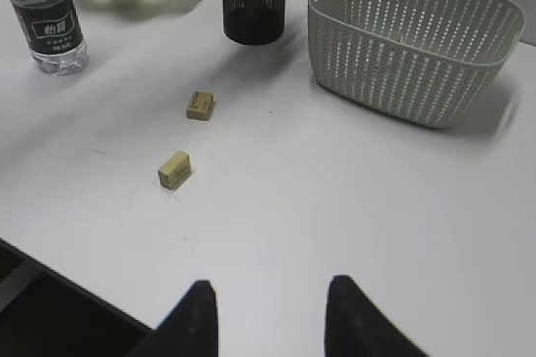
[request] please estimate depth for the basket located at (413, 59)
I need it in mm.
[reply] 448 mm
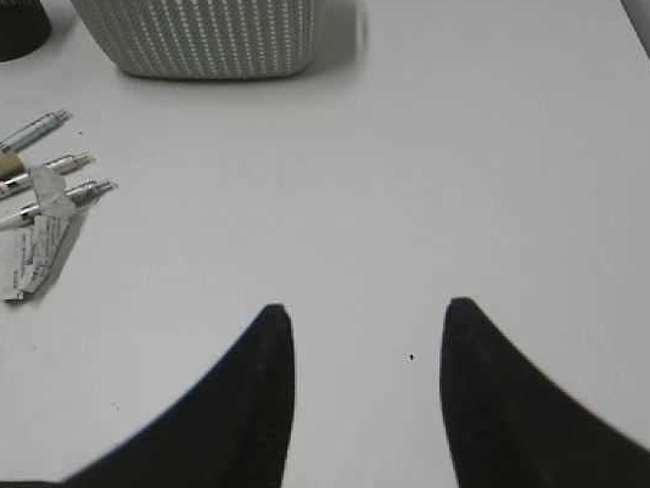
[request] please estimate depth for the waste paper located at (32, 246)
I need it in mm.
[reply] 402 mm
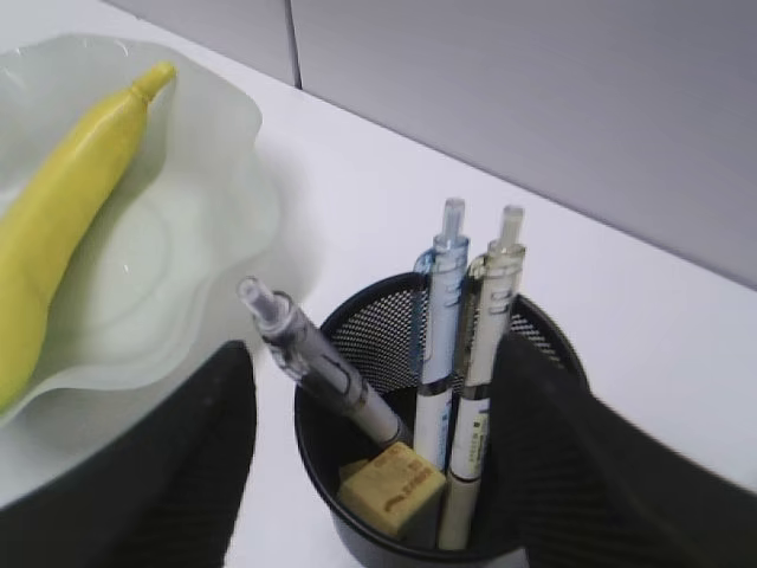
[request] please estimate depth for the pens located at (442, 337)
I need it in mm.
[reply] 156 mm
